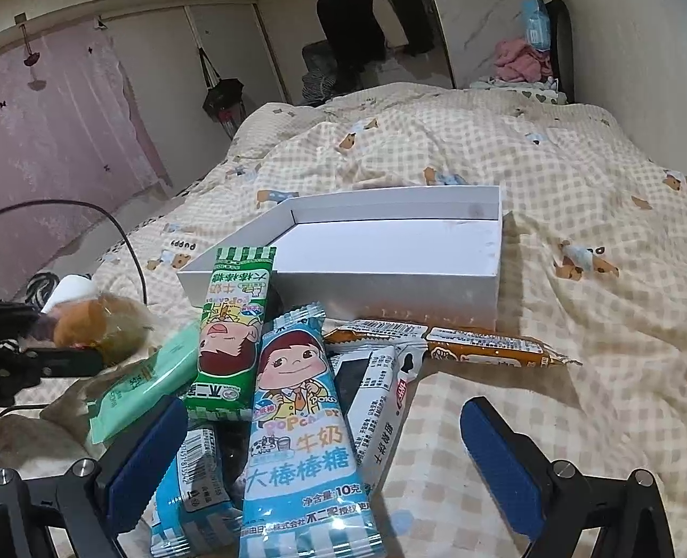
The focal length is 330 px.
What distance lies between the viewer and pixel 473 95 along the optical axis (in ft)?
2.668

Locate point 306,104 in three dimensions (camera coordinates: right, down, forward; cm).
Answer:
(-25.5, -131.5, 221.8)

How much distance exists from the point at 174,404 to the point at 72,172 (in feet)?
5.688

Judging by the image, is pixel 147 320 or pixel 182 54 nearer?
pixel 147 320

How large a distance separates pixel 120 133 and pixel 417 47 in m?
1.871

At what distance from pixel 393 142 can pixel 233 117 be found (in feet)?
6.643

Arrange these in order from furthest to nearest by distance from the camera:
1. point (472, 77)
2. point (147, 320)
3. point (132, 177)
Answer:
point (472, 77), point (132, 177), point (147, 320)

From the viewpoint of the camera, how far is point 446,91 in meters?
1.025

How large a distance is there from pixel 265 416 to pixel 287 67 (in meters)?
3.092

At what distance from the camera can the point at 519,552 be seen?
6.0 centimetres

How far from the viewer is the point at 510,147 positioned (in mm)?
335

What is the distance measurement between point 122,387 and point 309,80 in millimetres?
2557

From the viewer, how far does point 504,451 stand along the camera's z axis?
7.3 centimetres

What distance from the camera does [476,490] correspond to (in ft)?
0.268

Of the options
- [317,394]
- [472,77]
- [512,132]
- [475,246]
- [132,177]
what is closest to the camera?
[317,394]

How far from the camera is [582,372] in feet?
0.481

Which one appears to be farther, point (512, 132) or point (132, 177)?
point (132, 177)

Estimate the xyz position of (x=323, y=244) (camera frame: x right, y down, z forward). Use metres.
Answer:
(-0.021, -0.037, 0.350)

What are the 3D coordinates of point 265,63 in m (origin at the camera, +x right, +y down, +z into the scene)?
(-0.630, -1.874, 2.352)

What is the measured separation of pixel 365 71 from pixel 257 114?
1786 millimetres

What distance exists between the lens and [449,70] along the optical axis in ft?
6.311

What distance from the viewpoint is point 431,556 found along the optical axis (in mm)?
67

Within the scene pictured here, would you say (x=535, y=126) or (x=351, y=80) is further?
(x=351, y=80)
